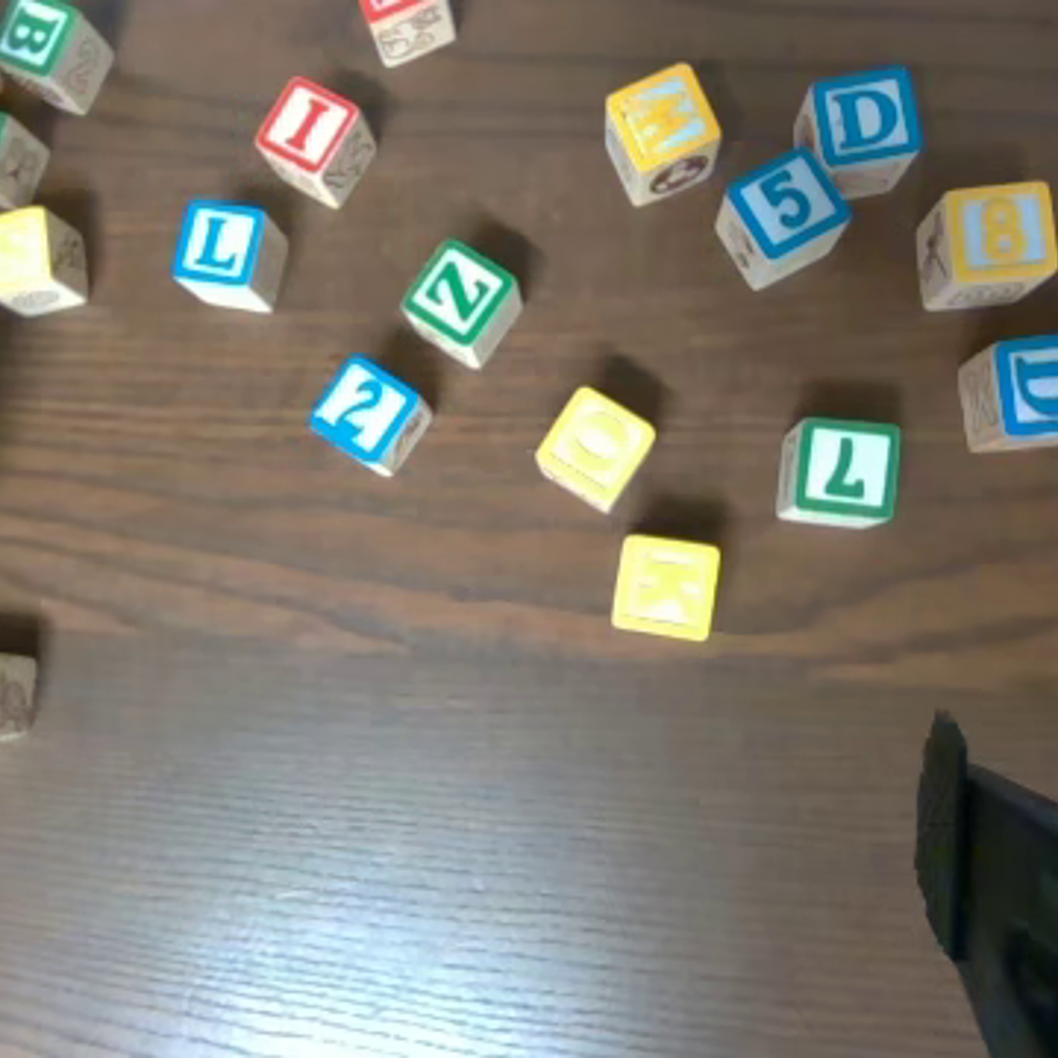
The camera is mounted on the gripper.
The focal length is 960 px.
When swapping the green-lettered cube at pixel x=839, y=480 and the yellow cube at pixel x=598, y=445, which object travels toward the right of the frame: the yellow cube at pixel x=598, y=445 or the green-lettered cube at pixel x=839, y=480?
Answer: the yellow cube
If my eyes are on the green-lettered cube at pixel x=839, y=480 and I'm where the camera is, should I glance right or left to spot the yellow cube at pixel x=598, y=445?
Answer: left
